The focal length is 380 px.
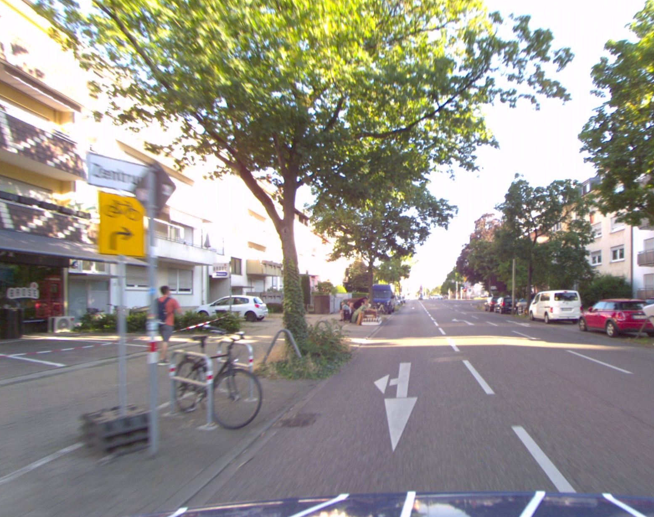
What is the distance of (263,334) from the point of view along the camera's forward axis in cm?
1647

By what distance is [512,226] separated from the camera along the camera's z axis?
76.5ft

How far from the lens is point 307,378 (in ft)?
24.4

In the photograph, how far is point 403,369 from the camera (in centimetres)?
816

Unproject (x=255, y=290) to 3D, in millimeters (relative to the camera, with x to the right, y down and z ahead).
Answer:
(-5829, 3030, 36228)

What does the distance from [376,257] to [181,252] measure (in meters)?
10.7

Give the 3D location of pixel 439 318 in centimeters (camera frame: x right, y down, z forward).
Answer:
(750, 387, 2390)

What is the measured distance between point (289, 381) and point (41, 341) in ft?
38.0

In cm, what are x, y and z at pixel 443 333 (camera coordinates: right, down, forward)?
(484, 305, 1483)

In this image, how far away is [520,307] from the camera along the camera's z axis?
1018 inches

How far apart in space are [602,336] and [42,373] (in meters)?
16.7

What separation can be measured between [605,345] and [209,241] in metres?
22.4

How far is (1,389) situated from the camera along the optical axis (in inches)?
312

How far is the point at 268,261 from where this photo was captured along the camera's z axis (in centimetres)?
3485

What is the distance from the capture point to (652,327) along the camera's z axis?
11.0 meters

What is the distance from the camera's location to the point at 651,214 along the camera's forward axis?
418 inches

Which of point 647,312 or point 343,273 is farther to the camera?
point 343,273

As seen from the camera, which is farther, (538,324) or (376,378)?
(538,324)

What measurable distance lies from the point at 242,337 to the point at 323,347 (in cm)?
667

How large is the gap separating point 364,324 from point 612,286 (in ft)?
73.6

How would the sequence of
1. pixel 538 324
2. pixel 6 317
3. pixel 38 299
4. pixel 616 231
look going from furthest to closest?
pixel 616 231, pixel 538 324, pixel 38 299, pixel 6 317

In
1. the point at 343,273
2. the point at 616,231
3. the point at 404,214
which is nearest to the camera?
the point at 404,214

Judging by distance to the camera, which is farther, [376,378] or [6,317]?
[6,317]
